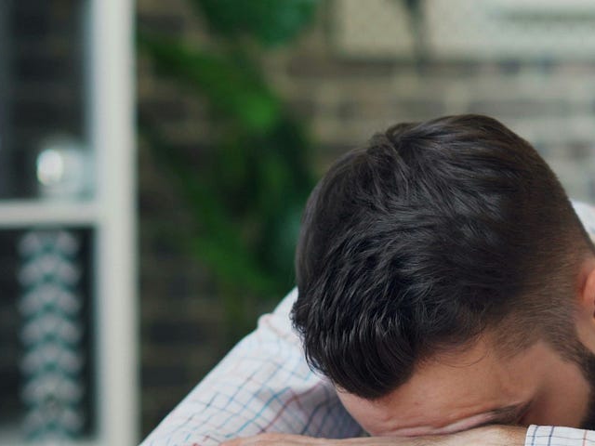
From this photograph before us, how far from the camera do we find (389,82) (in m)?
2.57

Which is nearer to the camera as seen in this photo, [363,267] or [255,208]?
[363,267]

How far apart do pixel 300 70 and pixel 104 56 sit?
565 millimetres

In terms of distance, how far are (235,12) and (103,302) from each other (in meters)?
0.57

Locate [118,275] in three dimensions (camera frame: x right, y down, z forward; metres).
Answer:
(-0.30, 0.09, 2.13)

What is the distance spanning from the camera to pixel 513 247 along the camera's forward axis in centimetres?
87

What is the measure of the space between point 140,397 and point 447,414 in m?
1.80

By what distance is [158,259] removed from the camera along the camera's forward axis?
2.58 m

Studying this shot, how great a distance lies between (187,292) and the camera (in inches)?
102

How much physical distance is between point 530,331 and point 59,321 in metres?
1.49

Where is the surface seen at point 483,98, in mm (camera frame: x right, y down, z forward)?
(388, -260, 2599)

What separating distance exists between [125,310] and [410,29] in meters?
0.85

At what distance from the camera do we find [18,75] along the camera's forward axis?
2.49 m

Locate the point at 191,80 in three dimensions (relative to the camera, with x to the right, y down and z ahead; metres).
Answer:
(-0.19, -0.26, 2.30)

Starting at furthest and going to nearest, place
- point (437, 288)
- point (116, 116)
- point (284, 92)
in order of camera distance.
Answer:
point (284, 92), point (116, 116), point (437, 288)

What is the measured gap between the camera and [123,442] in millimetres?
2155

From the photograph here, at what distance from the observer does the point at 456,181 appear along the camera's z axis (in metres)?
0.85

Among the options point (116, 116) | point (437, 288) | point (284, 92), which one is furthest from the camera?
point (284, 92)

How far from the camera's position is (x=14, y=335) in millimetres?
2538

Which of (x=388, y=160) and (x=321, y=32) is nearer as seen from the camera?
(x=388, y=160)

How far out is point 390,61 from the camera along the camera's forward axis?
101 inches

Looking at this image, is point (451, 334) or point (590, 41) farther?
point (590, 41)

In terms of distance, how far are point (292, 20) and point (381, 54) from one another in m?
0.36
